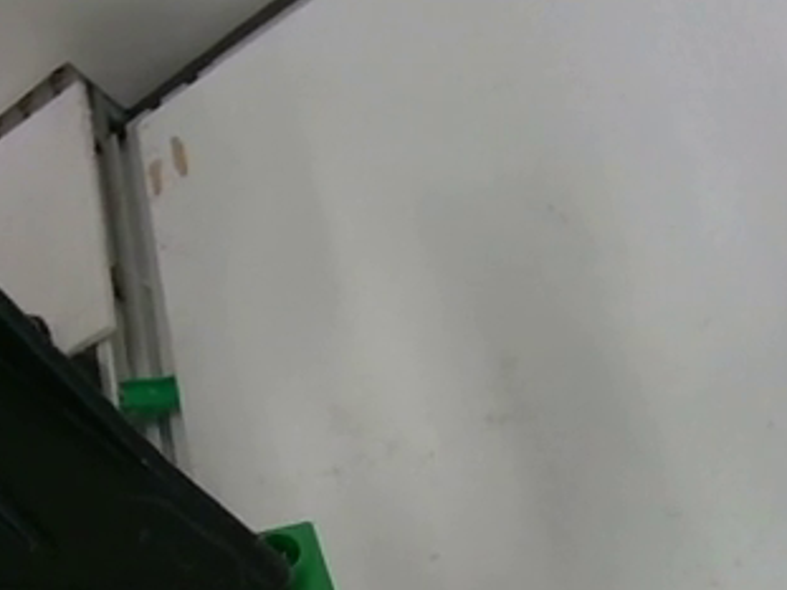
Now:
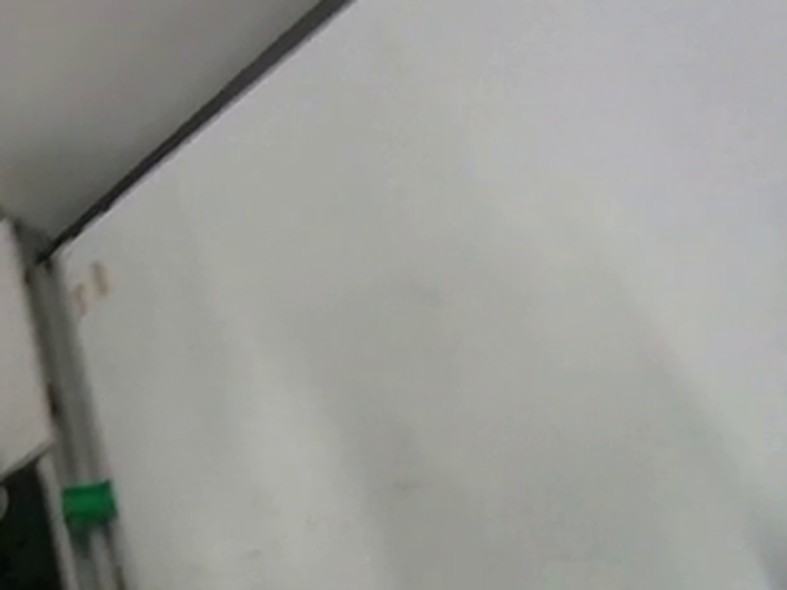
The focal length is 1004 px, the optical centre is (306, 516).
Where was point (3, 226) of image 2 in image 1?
[76, 89]
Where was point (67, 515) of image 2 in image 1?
[124, 407]
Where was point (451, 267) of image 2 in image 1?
[579, 183]
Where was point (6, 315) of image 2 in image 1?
[74, 185]
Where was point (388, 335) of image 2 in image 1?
[499, 251]
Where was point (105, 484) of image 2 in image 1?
[168, 379]
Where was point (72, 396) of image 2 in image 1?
[139, 280]
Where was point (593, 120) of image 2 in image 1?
[762, 32]
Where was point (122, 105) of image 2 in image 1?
out of view
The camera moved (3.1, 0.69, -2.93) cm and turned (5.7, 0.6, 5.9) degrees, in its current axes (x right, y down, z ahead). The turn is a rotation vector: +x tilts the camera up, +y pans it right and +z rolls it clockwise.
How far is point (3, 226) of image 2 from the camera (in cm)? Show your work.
Same point in image 1: (76, 89)
Lens distortion: small
Corrected for the turn = (76, 89) rotated by (-5.7, -0.6, -5.9) degrees = (37, 227)
Parallax in x = 37 - 3 = 34 px
Pixels from centre = 37 - 306 = -269 px
Depth = (focal length × move right - pixels from centre × move ahead) / parallax = (1004 × 3.1 - (-269) × (-2.93)) / 34 = (3112.4 - 788.17) / 34 = 2324.23 / 34 = 68.4 cm
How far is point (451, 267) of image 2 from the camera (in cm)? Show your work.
Same point in image 1: (579, 183)
Lens distortion: small
Corrected for the turn = (579, 183) rotated by (-5.7, -0.6, -5.9) degrees = (531, 267)
Parallax in x = 531 - 451 = 80 px
Pixels from centre = 531 - 306 = 225 px
Depth = (focal length × move right - pixels from centre × move ahead) / parallax = (1004 × 3.1 - 225 × (-2.93)) / 80 = (3112.4 - (-659.25)) / 80 = 3771.65 / 80 = 47.1 cm
